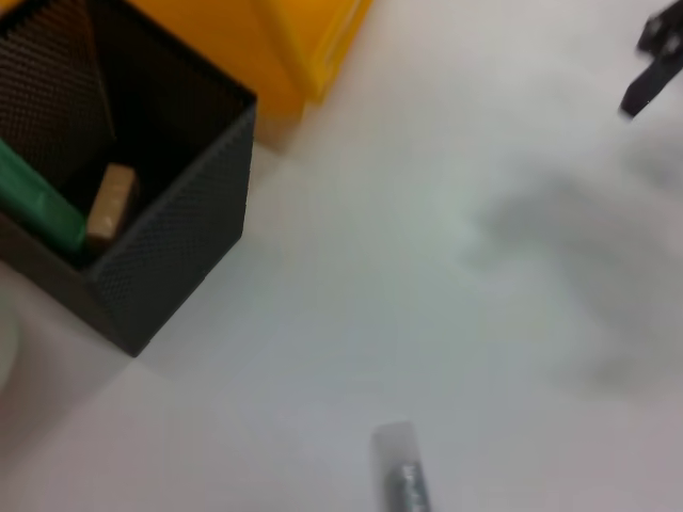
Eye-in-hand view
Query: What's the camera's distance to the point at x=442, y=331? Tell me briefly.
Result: Maybe 0.292 m.
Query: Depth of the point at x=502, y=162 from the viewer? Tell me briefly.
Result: Roughly 0.332 m from the viewpoint.
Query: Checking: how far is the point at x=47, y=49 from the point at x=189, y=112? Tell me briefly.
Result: roughly 0.047 m
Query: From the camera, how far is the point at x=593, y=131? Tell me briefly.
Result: It's about 0.350 m away.
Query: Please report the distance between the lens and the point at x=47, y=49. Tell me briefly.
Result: I'd estimate 0.209 m.
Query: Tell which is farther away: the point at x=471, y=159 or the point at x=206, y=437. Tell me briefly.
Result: The point at x=471, y=159 is the farther one.
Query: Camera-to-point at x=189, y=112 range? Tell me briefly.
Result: Maybe 0.225 m.
